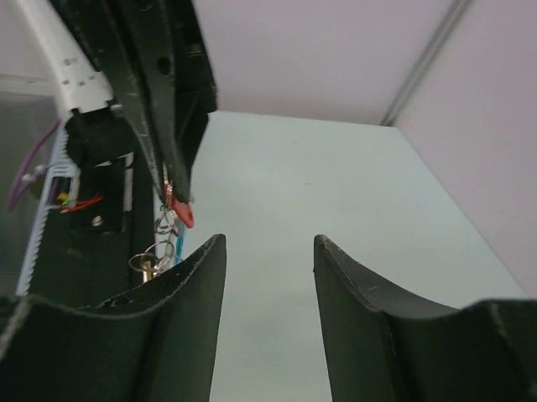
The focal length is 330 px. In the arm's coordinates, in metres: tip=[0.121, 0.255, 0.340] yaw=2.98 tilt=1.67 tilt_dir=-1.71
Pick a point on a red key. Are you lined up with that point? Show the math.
Red key: pixel (183, 213)
Going straight down, the gripper lands: below the picture
Error right in the picture ≈ -0.044 m
Error up in the picture ≈ 0.047 m
Picture right, in the arm's axes = (cos(yaw), sin(yaw)) = (cos(2.98), sin(2.98)) = (-0.987, 0.161)
Picture up, in the arm's axes = (-sin(yaw), cos(yaw)) = (-0.161, -0.987)
Move = error right × picture right + error up × picture up = -0.044 × (-0.987, 0.161) + 0.047 × (-0.161, -0.987) = (0.036, -0.053) m
New position = tip + move = (0.121, 0.255) + (0.036, -0.053) = (0.157, 0.202) m
Distance to move = √(0.036² + (-0.053)²) = 0.064 m
Lined up (within 0.02 m)? 0.064 ≥ 0.02, so no
